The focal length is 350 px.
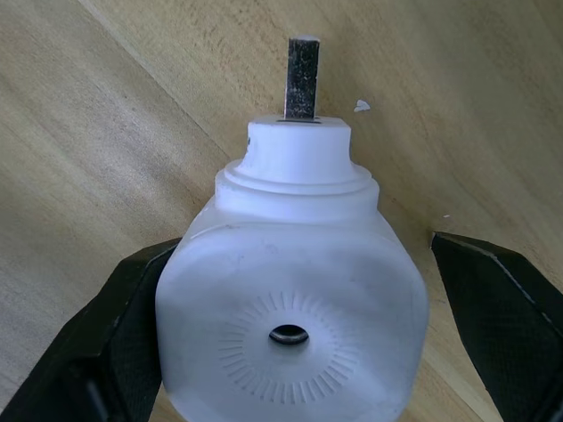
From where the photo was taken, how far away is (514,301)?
0.219 feet

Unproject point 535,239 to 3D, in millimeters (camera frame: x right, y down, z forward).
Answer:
(79, 9, 106)

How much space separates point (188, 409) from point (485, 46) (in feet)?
0.379

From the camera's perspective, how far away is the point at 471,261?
81 mm

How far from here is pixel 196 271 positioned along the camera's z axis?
67 millimetres

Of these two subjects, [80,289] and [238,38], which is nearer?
[238,38]

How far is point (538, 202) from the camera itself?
0.338ft

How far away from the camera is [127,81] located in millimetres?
93

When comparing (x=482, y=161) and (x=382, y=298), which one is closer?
(x=382, y=298)

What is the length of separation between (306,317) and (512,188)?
0.251 ft

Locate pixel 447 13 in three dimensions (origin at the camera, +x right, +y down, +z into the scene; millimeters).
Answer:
(43, -51, 88)

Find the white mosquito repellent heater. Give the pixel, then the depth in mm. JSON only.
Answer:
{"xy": [291, 326], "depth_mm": 75}

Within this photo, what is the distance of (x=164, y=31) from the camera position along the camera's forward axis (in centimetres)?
9.0

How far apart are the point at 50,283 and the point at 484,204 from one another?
0.452 feet

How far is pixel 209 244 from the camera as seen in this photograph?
67mm

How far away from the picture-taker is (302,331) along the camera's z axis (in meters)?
0.075
